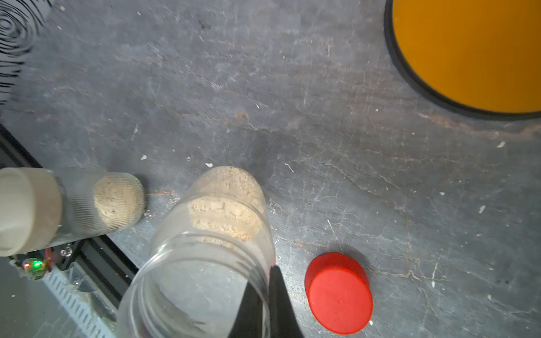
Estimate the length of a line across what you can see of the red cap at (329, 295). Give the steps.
Actual span ≈ 6.4 cm
Edges: (308, 301), (368, 285)
Apparent span = √((368 − 308)² + (301 − 285)²) = 62 px
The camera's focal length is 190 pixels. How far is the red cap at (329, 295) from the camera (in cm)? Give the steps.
Distance = focal length × actual span / apparent span = 190 × 6.4 / 62 = 19.6 cm
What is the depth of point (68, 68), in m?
0.358
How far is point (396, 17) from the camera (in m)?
0.213
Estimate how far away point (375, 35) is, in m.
0.234
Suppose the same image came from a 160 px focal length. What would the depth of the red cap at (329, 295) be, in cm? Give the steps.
Distance = focal length × actual span / apparent span = 160 × 6.4 / 62 = 16.5 cm
